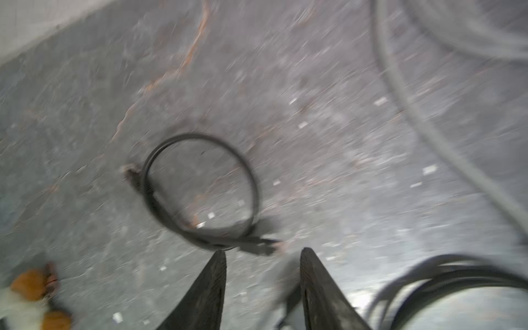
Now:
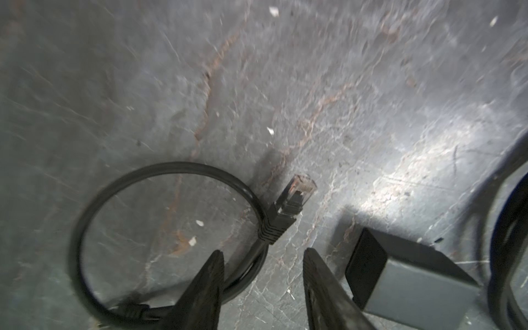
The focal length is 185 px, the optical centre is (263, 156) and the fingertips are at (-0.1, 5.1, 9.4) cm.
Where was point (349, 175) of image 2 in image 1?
[311, 232]
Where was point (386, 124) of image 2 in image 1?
[342, 211]
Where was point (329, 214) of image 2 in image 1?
[289, 251]
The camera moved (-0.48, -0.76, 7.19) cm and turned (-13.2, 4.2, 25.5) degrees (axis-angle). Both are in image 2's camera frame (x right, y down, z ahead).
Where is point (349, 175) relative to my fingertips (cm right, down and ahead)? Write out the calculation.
Same point in image 1: (311, 232)
Lens distortion: small
With the camera's turn undone = (311, 232) rotated by (13.2, -4.2, -25.5) degrees = (312, 163)
Disparity in x = 312 − 349 = -37 px
Pixels from centre = 312 − 263 = 49 px
Depth = (focal length × move right − pixels from centre × move ahead) / disparity = (185 × (-0.48) − 49 × 7.19) / (-37) = (-88.8 − 352.31) / (-37) = -441.11 / (-37) = 11.9 cm
Right of the camera = (x − centre x) × depth / focal length = (349 − 263) × 11.9 / 185 = 5.5 cm
Down from the camera = (y − centre y) × depth / focal length = (175 − 156) × 11.9 / 185 = 1.2 cm
Offset = (right, down, depth) − fingertips = (5.5, 1.2, 11.9) − (-0.1, 5.1, 9.4) = (5.6, -3.9, 2.5) cm
Between the fingers? no
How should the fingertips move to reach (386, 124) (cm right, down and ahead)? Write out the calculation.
Same point in image 1: (342, 211)
Lens distortion: small
With the camera's turn undone = (342, 211) rotated by (13.2, -4.2, -25.5) degrees = (331, 133)
Disparity in x = 331 − 386 = -55 px
Pixels from centre = 331 − 263 = 68 px
Depth = (focal length × move right − pixels from centre × move ahead) / disparity = (185 × (-0.48) − 68 × 7.19) / (-55) = (-88.8 − 488.92) / (-55) = -577.72 / (-55) = 10.5 cm
Right of the camera = (x − centre x) × depth / focal length = (386 − 263) × 10.5 / 185 = 7.0 cm
Down from the camera = (y − centre y) × depth / focal length = (124 − 156) × 10.5 / 185 = -1.8 cm
Offset = (right, down, depth) − fingertips = (7.0, -1.8, 10.5) − (-0.1, 5.1, 9.4) = (7.1, -6.9, 1.1) cm
Between the fingers? no
